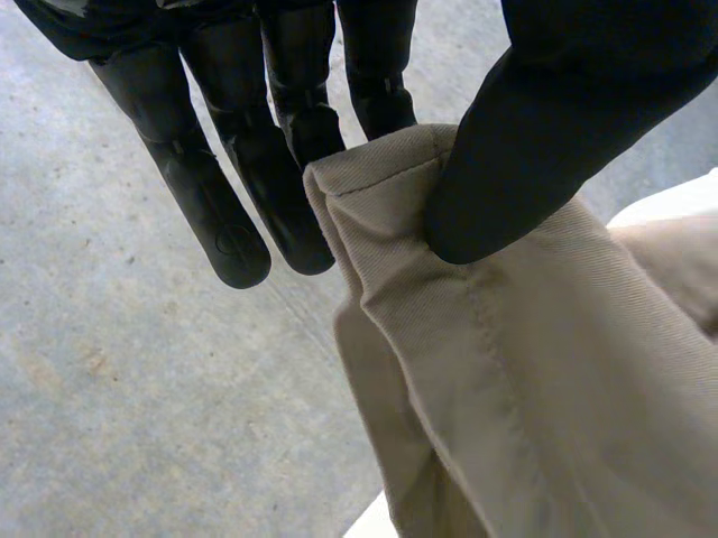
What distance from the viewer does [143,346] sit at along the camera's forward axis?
0.59m

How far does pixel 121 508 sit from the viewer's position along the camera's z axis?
1.805 ft

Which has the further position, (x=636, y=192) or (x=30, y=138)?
(x=636, y=192)

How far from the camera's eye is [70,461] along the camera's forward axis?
21.36 inches

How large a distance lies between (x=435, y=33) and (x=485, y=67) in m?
0.12

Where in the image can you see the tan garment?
[495,369]

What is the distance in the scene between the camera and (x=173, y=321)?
24.00 inches

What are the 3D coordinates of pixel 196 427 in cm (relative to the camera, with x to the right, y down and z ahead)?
(-22.1, 21.0, 59.4)

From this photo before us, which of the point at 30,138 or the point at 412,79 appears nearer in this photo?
the point at 30,138

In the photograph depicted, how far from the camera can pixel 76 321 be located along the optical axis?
57.3 centimetres

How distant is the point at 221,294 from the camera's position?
636 millimetres

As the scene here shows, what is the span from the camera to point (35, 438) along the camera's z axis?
536mm

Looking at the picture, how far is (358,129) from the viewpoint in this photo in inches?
29.65

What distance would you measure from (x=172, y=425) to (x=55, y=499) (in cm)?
14.9

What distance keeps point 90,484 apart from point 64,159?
0.43 metres

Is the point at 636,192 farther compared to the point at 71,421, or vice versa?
the point at 636,192

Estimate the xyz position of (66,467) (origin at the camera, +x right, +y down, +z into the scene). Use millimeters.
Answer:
(-363, 242, 540)

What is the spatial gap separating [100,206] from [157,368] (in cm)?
23.8
